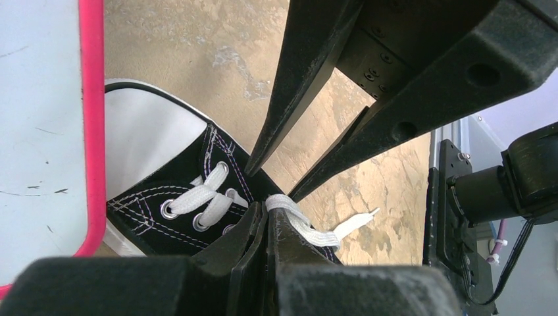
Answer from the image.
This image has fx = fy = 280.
Measured from the camera, the point at 228,147 is 6.8 in away.
Measured from the camera, the point at 72,40 is 3.1 in away.
The vector from the point at 72,40 to the point at 475,288 has a length of 16.2 in.
Of the point at 416,142 and the point at 41,125, the one in front from the camera's view is the point at 41,125.
The real-world distance between the point at 41,125 and the point at 99,207 is approximately 1.4 in.
The depth of the point at 450,268 is 12.4 in.
The point at 99,207 has a depth from the camera of 4.1 in.
